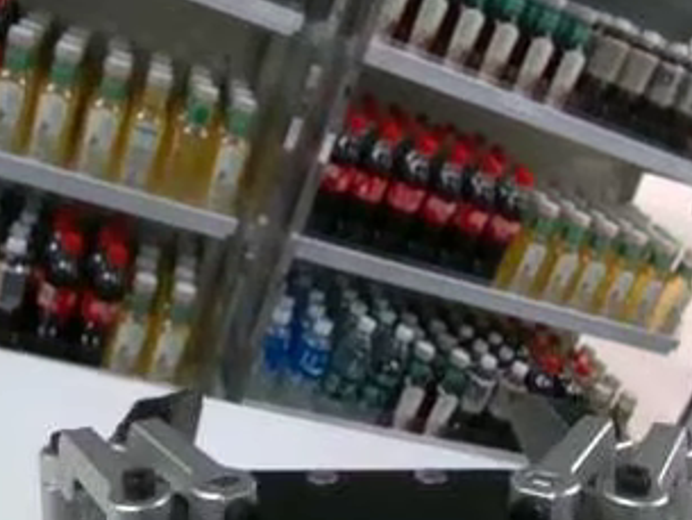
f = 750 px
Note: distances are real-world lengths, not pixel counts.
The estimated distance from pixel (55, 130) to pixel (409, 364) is 0.78m.
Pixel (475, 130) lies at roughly 1.63m from the camera.
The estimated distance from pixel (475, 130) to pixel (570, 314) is 0.44m.
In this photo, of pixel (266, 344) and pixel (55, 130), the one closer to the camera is pixel (55, 130).
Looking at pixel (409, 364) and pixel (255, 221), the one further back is pixel (409, 364).
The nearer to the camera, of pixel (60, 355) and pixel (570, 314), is pixel (60, 355).
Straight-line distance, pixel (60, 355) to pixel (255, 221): 0.41m.
